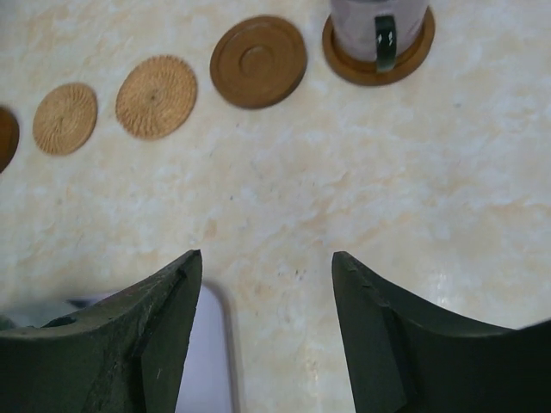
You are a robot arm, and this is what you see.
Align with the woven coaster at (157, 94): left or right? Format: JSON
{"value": "left"}

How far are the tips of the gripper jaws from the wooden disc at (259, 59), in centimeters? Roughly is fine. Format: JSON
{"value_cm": 29}

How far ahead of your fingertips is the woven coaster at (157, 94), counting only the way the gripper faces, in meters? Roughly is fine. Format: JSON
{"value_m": 0.28}

